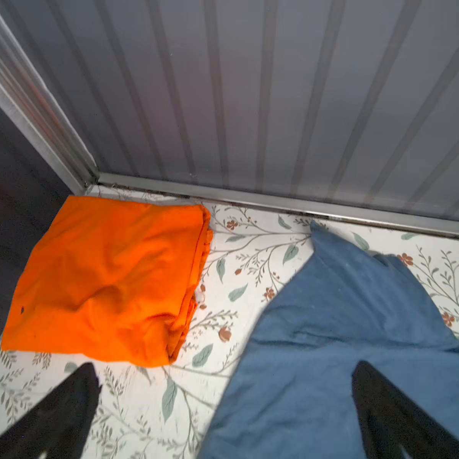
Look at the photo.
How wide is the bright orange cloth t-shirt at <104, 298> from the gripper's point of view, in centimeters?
roughly 22.2 centimeters

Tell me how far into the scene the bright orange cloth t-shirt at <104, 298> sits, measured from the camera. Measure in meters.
roughly 0.304 meters

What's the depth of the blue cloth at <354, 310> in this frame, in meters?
roughly 0.318 meters

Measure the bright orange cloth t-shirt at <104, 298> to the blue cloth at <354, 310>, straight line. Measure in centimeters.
roughly 30.2 centimeters

